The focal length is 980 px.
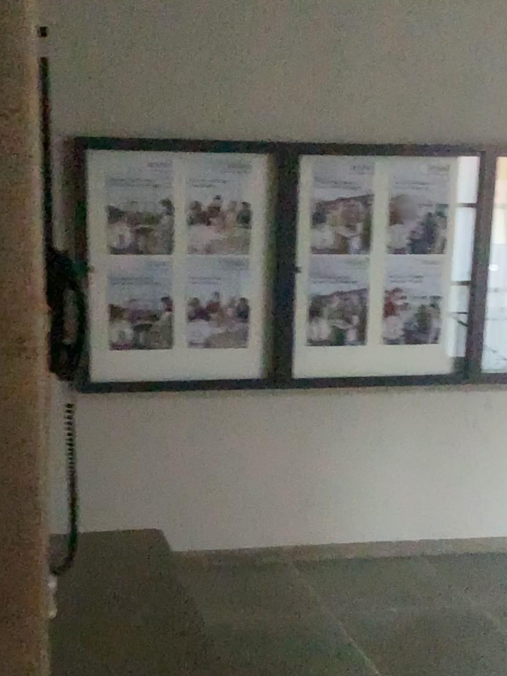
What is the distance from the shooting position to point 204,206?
14.8 feet

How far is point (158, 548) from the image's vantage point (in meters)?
3.70

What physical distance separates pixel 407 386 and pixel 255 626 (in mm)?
1486

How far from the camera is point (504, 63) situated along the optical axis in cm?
476

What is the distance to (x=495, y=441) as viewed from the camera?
5.00m

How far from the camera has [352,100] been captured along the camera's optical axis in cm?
461

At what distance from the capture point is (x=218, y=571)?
461 centimetres

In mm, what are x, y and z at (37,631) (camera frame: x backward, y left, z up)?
(-1110, 250, -340)

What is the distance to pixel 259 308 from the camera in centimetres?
463

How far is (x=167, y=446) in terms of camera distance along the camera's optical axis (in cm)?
461

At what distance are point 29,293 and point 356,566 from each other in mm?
3921

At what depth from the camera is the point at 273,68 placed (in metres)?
4.50

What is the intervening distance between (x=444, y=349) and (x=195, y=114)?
1644 millimetres

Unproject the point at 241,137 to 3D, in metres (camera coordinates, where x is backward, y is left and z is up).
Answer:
(-4.51, 0.06, 0.90)

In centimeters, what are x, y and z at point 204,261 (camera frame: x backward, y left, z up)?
(-454, 23, 35)

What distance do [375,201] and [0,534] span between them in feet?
12.5
